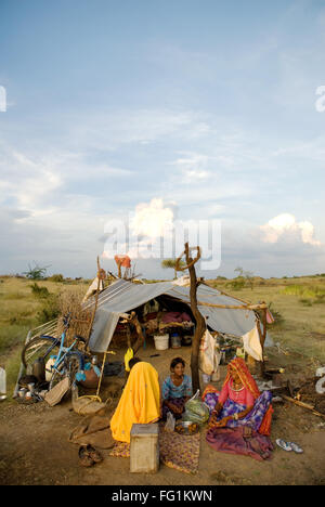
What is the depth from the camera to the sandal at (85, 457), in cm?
374.7
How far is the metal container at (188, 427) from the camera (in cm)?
452.5
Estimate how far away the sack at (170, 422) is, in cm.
455.7
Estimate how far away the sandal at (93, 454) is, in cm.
382.3
